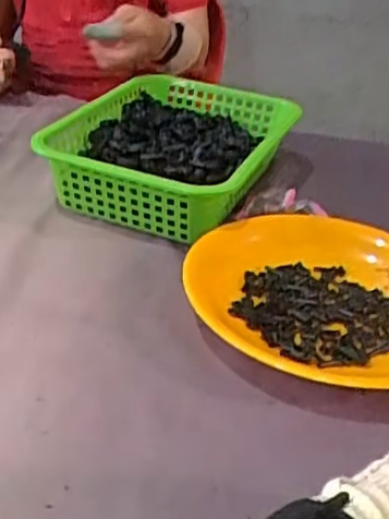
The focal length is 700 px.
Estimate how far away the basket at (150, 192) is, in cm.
79.7
